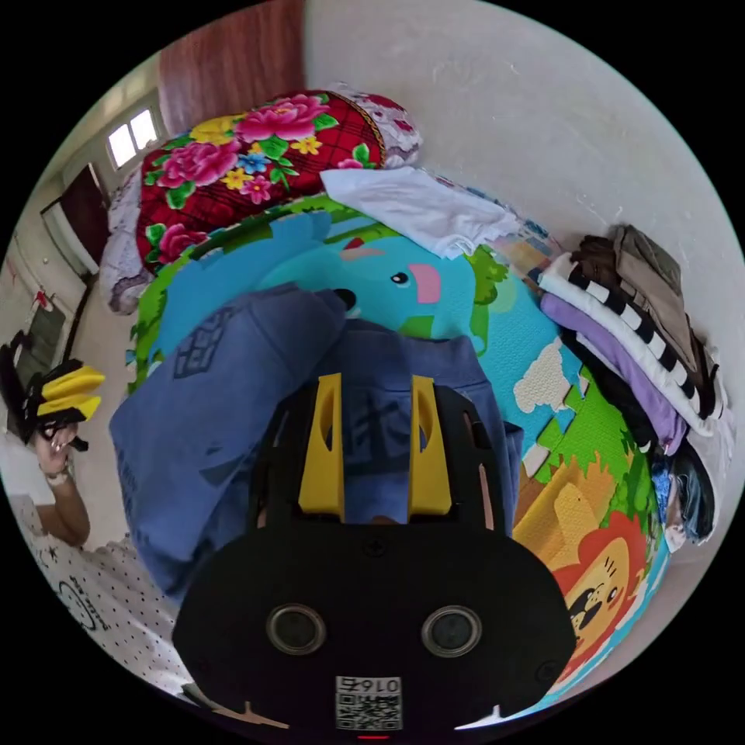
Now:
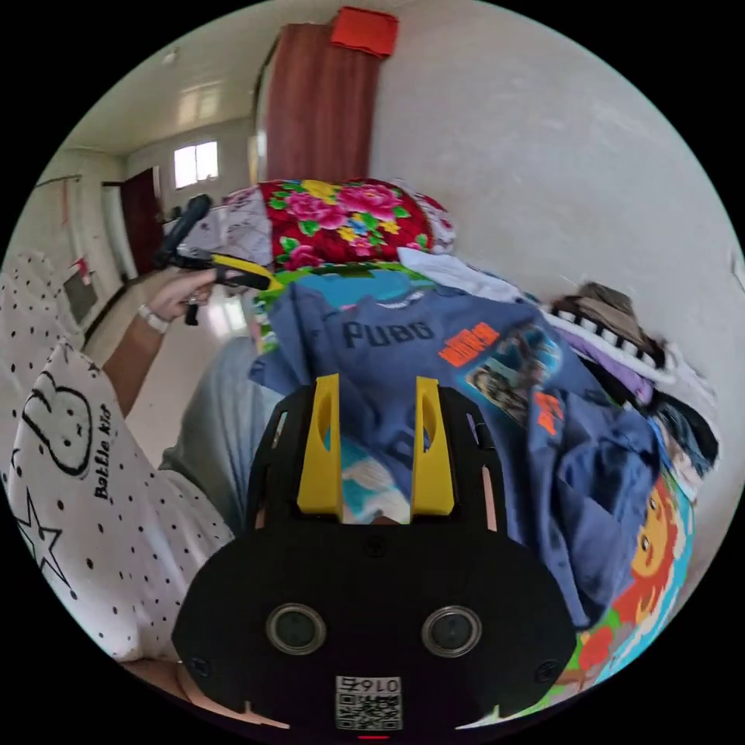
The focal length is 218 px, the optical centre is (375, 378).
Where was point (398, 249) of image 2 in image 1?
[322, 174]
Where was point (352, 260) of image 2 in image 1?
[249, 213]
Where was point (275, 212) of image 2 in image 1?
[147, 191]
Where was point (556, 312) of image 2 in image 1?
[579, 280]
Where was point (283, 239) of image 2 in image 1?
[149, 229]
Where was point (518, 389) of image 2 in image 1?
hidden
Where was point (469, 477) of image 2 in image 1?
on the gripper
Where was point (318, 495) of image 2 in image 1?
on the gripper
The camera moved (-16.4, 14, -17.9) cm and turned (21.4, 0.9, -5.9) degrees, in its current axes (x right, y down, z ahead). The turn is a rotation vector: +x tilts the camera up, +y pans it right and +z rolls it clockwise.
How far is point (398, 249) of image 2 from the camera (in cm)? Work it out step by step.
In image 1: (322, 174)
Lens distortion: too large to triangulate
Estimated depth ≈ 65.7 cm
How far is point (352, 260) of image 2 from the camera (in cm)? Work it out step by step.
In image 1: (249, 213)
Lens distortion: too large to triangulate
Estimated depth ≈ 60.8 cm
